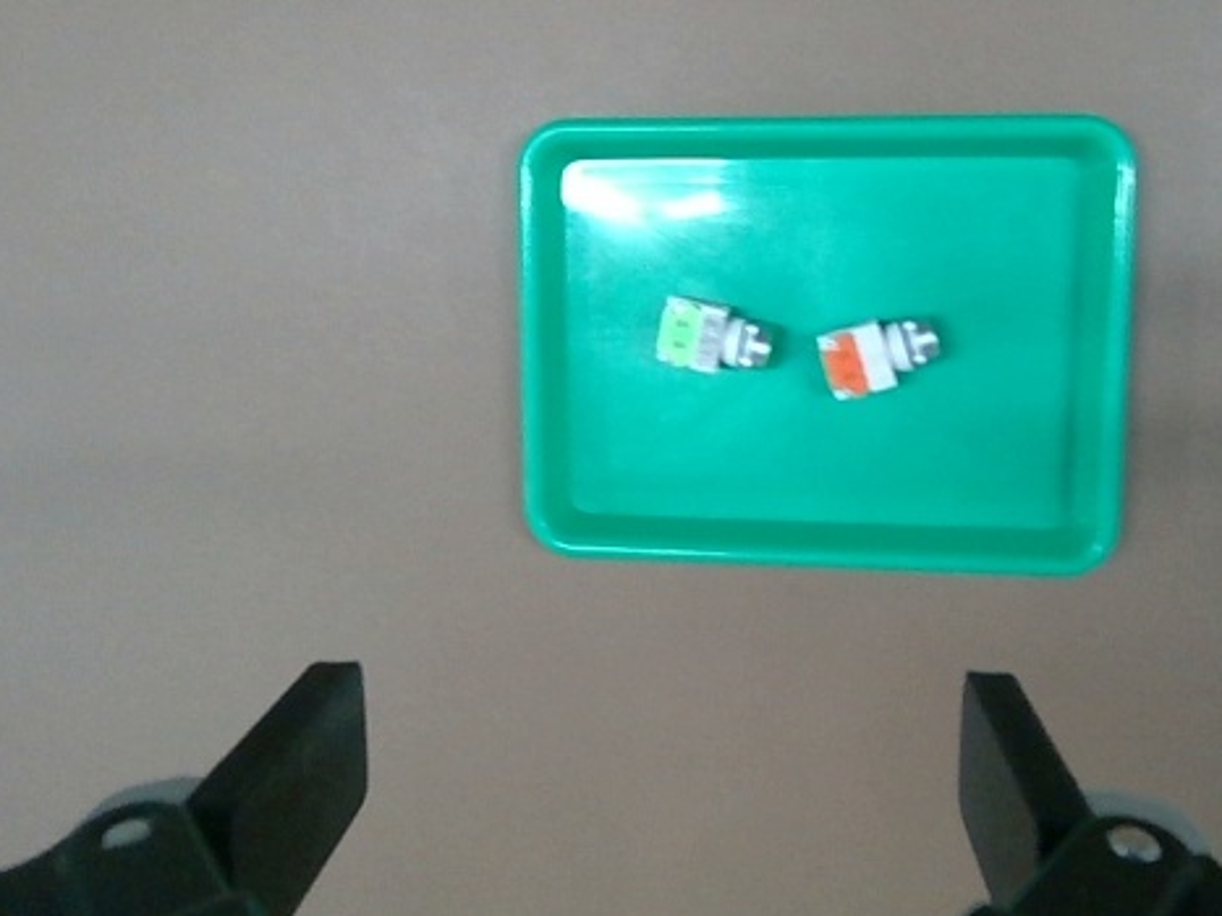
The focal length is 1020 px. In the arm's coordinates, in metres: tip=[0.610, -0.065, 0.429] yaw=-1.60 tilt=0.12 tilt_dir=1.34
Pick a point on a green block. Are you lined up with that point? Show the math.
Green block: pixel (705, 338)
Going straight down, the gripper lands at: (801, 406)
Offset right in the image ~ -0.051 m
Offset up in the image ~ 0.042 m
Image right, in the arm's axes = (cos(yaw), sin(yaw)) = (cos(-1.60), sin(-1.60)) = (-0.029, -1.000)
Image up, in the arm's axes = (-sin(yaw), cos(yaw)) = (1.000, -0.029)
Move = offset right * image right + offset up * image up = -0.051 * (-0.029, -1.000) + 0.042 * (1.000, -0.029) = (0.043, 0.050) m
Target = tip + move = (0.610, -0.065) + (0.043, 0.050) = (0.653, -0.015) m
Distance to move = sqrt(0.043**2 + 0.050**2) = 0.066 m
Lined up (within 0.02 m)? 0.066 >= 0.02, so no
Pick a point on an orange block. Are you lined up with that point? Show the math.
Orange block: pixel (867, 359)
Going straight down, the gripper lands at: (801, 406)
Offset right in the image ~ 0.038 m
Offset up in the image ~ 0.029 m
Image right, in the arm's axes = (cos(yaw), sin(yaw)) = (cos(-1.60), sin(-1.60)) = (-0.029, -1.000)
Image up, in the arm's axes = (-sin(yaw), cos(yaw)) = (1.000, -0.029)
Move = offset right * image right + offset up * image up = 0.038 * (-0.029, -1.000) + 0.029 * (1.000, -0.029) = (0.028, -0.039) m
Target = tip + move = (0.610, -0.065) + (0.028, -0.039) = (0.638, -0.104) m
Distance to move = sqrt(0.028**2 + (-0.039)**2) = 0.048 m
Lined up (within 0.02 m)? 0.048 >= 0.02, so no
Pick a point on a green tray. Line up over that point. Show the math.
Green tray: pixel (825, 495)
Going straight down, the gripper lands at: (801, 406)
Offset right in the image ~ 0.014 m
Offset up in the image ~ -0.054 m
Image right, in the arm's axes = (cos(yaw), sin(yaw)) = (cos(-1.60), sin(-1.60)) = (-0.029, -1.000)
Image up, in the arm's axes = (-sin(yaw), cos(yaw)) = (1.000, -0.029)
Move = offset right * image right + offset up * image up = 0.014 * (-0.029, -1.000) + (-0.054) * (1.000, -0.029) = (-0.054, -0.012) m
Target = tip + move = (0.610, -0.065) + (-0.054, -0.012) = (0.556, -0.077) m
Distance to move = sqrt((-0.054)**2 + (-0.012)**2) = 0.055 m
Lined up before the move (within 0.02 m)? 0.055 >= 0.02, so no
